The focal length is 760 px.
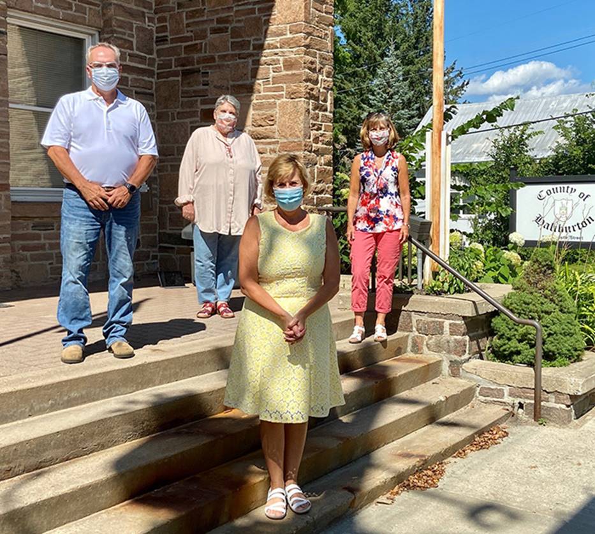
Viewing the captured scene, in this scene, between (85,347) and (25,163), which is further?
(25,163)

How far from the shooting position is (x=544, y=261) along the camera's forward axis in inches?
268

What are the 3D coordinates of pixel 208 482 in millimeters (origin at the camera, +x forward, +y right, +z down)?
(3850, -452, 1088)

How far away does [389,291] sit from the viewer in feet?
20.0

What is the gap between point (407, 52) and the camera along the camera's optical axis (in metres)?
49.3

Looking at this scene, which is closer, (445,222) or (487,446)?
(487,446)

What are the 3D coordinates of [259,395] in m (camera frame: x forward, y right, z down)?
(3.67, -0.18, 0.62)

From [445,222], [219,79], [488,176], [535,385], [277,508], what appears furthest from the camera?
[488,176]

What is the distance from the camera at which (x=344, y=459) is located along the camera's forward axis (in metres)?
4.66

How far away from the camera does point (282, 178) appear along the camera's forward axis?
147 inches

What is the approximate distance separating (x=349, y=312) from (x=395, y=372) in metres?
0.88

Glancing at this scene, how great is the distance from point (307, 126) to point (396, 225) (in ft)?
10.3

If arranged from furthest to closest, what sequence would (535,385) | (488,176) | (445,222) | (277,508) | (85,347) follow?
(488,176), (445,222), (535,385), (85,347), (277,508)

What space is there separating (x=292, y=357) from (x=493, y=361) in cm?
345

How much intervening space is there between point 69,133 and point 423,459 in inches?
116

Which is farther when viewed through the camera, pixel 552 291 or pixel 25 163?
pixel 25 163

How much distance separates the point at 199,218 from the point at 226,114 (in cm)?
85

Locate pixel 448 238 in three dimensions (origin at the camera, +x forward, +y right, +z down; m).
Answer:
(7.17, 1.42, -0.26)

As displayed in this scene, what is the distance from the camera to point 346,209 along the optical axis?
658 centimetres

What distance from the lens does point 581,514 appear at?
4258 mm

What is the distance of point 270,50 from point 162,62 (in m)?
1.61

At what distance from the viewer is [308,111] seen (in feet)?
28.3

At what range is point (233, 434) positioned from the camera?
4.18m
